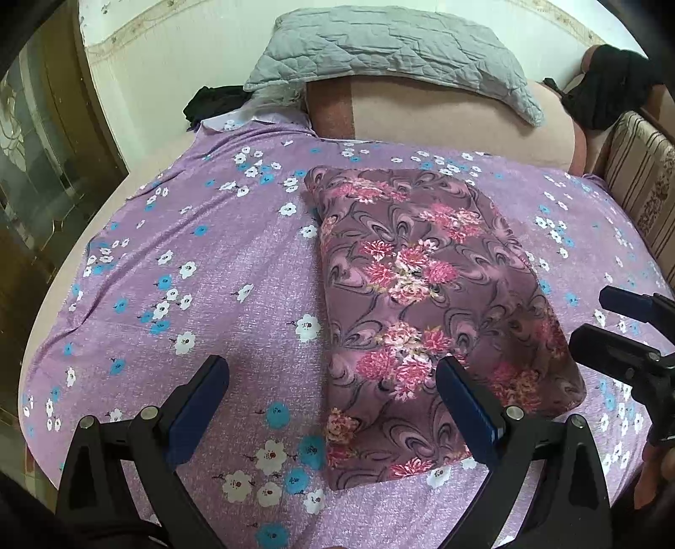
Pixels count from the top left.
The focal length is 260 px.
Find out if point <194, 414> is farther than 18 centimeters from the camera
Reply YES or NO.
NO
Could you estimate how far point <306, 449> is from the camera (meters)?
It's roughly 0.160 meters from the lens.
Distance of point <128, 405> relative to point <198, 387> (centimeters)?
About 18.7 centimeters apart.
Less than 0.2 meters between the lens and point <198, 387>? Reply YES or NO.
YES
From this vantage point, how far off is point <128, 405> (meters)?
Looks like 0.171 meters.
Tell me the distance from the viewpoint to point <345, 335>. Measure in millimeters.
About 171 millimeters from the camera.
